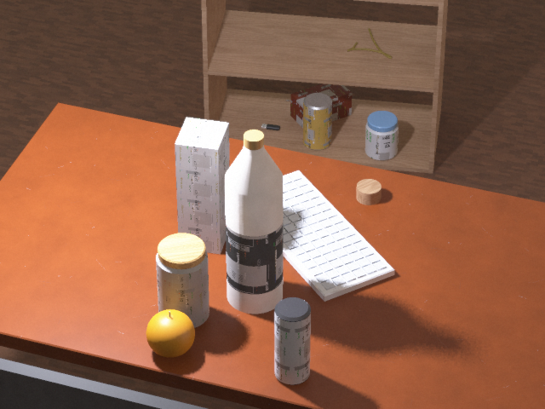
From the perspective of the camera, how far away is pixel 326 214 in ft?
10.671

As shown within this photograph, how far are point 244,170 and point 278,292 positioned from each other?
24.4 centimetres

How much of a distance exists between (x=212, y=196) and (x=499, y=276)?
474 mm

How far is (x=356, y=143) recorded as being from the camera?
15.131 feet

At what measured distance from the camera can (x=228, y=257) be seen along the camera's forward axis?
304.7cm

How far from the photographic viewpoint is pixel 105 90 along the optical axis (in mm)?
4799

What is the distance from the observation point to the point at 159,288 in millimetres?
3022

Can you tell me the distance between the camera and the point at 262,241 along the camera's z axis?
9.833 feet

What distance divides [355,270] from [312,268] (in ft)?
0.221

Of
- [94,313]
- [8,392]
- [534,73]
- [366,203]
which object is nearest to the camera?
[8,392]

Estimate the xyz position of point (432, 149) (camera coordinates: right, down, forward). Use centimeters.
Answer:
(36.2, -12.4, 449.7)

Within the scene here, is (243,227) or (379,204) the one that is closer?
(243,227)

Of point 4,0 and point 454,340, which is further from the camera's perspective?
point 4,0

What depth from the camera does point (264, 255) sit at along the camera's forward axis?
3.015 m

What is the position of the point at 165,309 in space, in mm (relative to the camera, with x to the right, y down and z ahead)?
(-163, 161, 3035)

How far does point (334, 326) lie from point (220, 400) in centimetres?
93.6

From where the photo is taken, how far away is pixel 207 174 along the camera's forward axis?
3.102 metres
